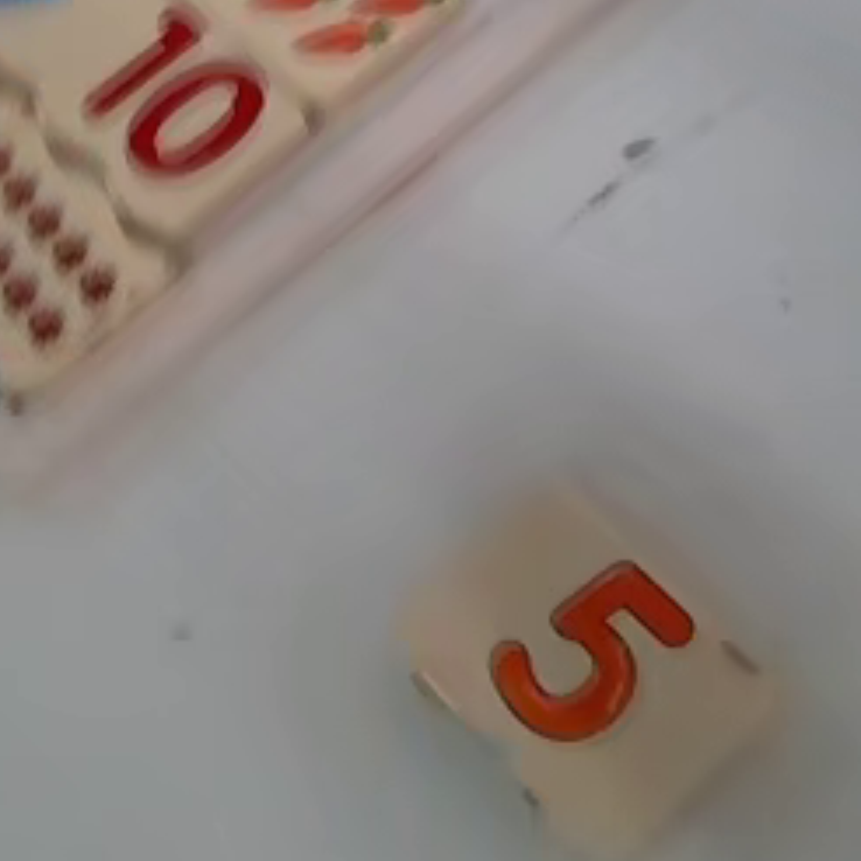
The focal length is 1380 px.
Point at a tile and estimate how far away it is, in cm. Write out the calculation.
Location: (572, 638)
Edge pixels: (479, 541), (701, 789)
Span in pixels = √((701 − 479)² + (789 − 541)²) = 333 px
True span ≈ 3.6 cm
Distance = focal length × true span / span in pixels = 1380 × 3.6 / 333 = 14.9 cm
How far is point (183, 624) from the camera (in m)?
0.16
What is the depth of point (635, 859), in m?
0.14
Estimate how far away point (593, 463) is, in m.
0.16
